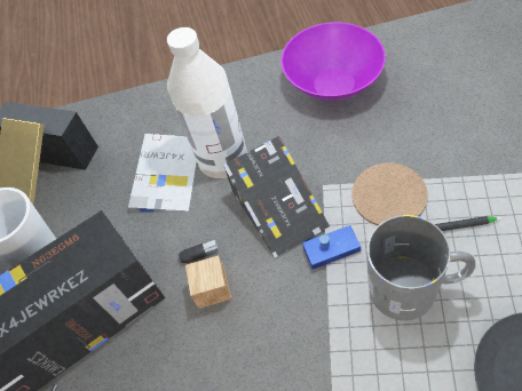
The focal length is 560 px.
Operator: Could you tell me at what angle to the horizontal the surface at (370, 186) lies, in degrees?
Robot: 0
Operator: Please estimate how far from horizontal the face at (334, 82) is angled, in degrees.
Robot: 0
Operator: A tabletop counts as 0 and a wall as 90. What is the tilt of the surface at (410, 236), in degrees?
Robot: 89
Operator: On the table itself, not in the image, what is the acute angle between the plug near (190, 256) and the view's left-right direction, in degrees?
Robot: 18
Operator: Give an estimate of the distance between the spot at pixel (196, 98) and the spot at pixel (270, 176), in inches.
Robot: 5.1
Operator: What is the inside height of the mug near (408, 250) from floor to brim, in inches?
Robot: 3.4
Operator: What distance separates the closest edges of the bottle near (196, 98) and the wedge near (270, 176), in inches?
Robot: 1.0
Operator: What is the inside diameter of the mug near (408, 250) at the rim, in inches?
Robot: 3.0
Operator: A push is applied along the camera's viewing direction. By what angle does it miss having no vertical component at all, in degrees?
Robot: 56
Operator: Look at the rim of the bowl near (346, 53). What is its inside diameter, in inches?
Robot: 5.4
